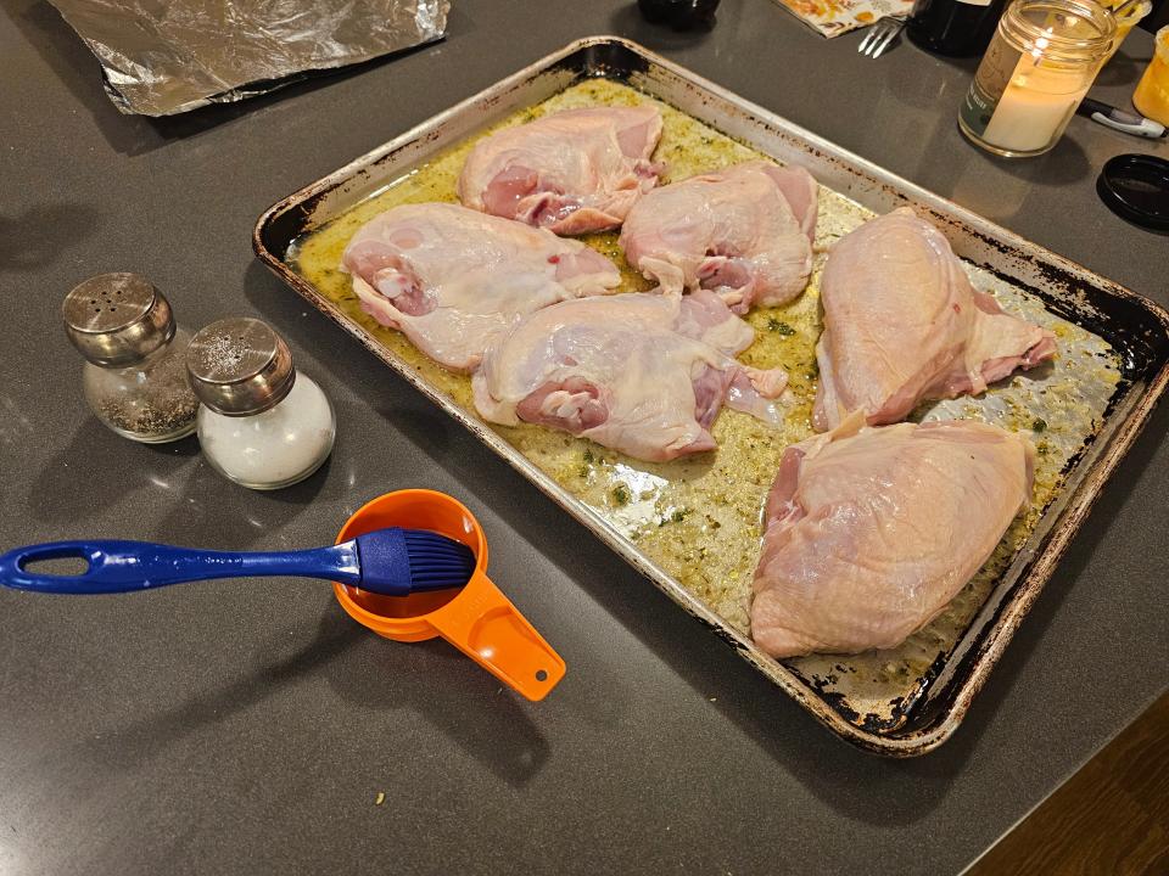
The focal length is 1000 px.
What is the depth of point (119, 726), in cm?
47.5
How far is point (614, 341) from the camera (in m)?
0.584
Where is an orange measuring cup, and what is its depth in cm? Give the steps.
Location: (457, 606)
Endpoints: (359, 509), (547, 691)
Apparent span = sqrt((547 - 359)**2 + (691 - 509)**2) = 262 px
True span ~ 12.4 cm
Distance from the camera = focal length * true span / apparent span = 1000 * 12.4 / 262 = 47.3 cm
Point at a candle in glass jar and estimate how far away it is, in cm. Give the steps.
Location: (1035, 105)
Endpoints: (996, 145), (1077, 68)
Apparent span = sqrt((1077 - 996)**2 + (145 - 68)**2) = 112 px
True span ~ 8.1 cm
Distance from the camera = focal length * true span / apparent span = 1000 * 8.1 / 112 = 72.3 cm
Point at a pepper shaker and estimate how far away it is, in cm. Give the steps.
Location: (132, 358)
Endpoints: (98, 275), (167, 441)
Apparent span = sqrt((167 - 98)**2 + (441 - 275)**2) = 180 px
True span ~ 9.0 cm
Distance from the camera = focal length * true span / apparent span = 1000 * 9.0 / 180 = 50.0 cm
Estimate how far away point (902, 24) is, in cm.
88.1
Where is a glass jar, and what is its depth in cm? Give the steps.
Location: (257, 406)
Endpoints: (213, 323), (297, 481)
Apparent span = sqrt((297 - 213)**2 + (481 - 323)**2) = 179 px
True span ~ 9.3 cm
Distance from the camera = focal length * true span / apparent span = 1000 * 9.3 / 179 = 52.0 cm
